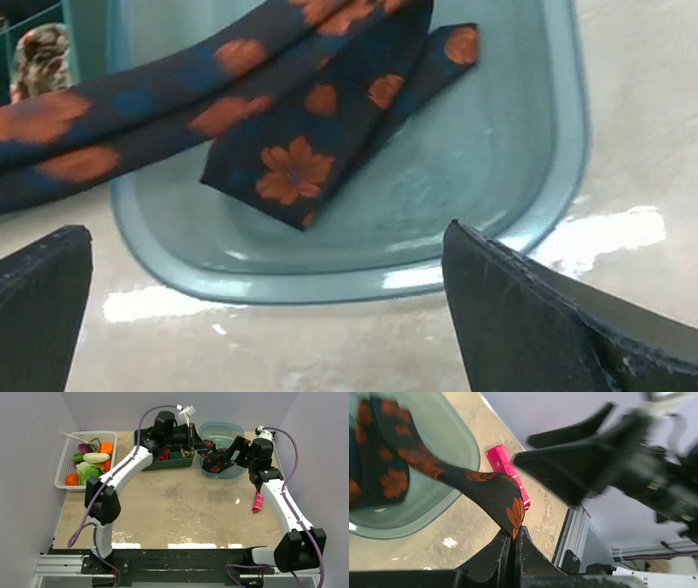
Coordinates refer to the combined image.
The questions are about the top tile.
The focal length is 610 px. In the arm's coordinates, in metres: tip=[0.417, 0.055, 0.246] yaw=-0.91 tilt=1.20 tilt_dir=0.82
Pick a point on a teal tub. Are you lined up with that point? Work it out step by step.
Teal tub: at (521, 139)
Going straight down, the gripper lands at: (385, 285)
Offset right in the image ≈ 0.068 m
Offset up in the image ≈ 0.087 m
Image right, in the arm's axes = (cos(yaw), sin(yaw)) = (cos(-0.91), sin(-0.91)) = (0.614, -0.790)
Image up, in the arm's axes = (-sin(yaw), cos(yaw)) = (0.790, 0.614)
Move = offset right × image right + offset up × image up = 0.068 × (0.614, -0.790) + 0.087 × (0.790, 0.614) = (0.110, 0.000) m
Target = tip + move = (0.417, 0.055) + (0.110, 0.000) = (0.527, 0.055) m
Distance to move = √(0.110² + 0.000²) = 0.110 m
Lined up (within 0.02 m)? 0.110 ≥ 0.02, so no
